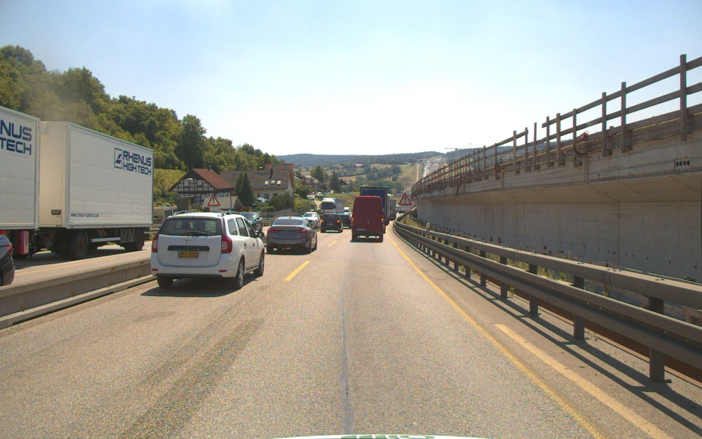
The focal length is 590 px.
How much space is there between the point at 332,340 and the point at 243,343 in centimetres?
107

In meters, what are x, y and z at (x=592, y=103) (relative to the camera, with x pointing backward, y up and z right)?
(-17.03, 3.08, 6.80)

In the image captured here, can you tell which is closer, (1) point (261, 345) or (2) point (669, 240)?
(1) point (261, 345)

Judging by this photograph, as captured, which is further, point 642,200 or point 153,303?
point 642,200

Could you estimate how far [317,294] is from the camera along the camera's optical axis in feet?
37.4

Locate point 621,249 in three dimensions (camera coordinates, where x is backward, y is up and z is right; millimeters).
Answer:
(-17924, -962, 8023)

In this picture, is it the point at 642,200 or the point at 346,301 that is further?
the point at 642,200

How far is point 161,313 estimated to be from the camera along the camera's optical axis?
9.07m

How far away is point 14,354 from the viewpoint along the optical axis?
6352mm

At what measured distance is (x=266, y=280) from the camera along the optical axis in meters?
13.8

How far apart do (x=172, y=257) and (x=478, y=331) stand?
592 cm

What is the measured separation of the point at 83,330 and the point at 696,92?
39.8ft

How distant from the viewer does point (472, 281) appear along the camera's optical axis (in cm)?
1438

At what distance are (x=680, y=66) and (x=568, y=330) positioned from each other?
7.28 m

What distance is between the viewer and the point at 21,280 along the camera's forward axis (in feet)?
32.5

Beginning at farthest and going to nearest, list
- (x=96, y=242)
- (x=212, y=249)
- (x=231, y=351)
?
(x=96, y=242)
(x=212, y=249)
(x=231, y=351)

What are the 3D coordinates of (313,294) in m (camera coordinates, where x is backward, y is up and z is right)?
(-11.54, -1.47, -0.85)

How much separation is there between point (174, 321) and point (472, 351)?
428cm

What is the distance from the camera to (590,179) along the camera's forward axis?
17615 mm

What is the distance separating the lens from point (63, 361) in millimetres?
6050

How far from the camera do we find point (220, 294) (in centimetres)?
1137

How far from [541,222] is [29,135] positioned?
19394 mm

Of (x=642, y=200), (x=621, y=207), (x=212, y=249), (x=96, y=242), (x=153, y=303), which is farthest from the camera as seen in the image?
(x=96, y=242)
